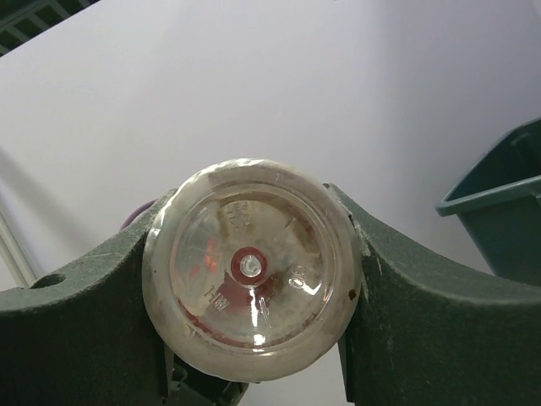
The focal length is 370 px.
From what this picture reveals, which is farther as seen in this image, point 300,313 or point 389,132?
point 389,132

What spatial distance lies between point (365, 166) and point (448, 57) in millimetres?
252

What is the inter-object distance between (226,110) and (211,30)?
159mm

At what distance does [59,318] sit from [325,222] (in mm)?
69

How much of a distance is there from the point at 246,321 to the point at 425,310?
0.177 ft

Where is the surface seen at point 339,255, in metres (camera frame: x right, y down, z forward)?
(0.018, 0.014, 0.101)

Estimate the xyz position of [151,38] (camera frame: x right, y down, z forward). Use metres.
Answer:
(-0.230, -0.318, 0.697)

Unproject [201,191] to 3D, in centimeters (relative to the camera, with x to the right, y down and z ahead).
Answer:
(-2.0, -0.3, 10.6)

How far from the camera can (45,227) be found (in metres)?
0.662

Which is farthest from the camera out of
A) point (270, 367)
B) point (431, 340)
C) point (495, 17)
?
point (495, 17)

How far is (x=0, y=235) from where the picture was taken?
64.5cm

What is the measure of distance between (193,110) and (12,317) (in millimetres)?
676

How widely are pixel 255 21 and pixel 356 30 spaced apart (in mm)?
190

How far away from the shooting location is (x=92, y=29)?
695 mm

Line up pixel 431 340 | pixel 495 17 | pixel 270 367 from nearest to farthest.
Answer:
pixel 431 340, pixel 270 367, pixel 495 17

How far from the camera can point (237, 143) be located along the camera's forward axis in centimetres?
68.4

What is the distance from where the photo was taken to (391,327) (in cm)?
7.8

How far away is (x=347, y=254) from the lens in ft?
0.328

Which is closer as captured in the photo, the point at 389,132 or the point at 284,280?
the point at 284,280

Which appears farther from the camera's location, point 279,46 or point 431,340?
point 279,46

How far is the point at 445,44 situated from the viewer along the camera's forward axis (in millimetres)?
696

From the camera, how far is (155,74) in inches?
27.20

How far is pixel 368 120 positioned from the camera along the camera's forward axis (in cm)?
69.3
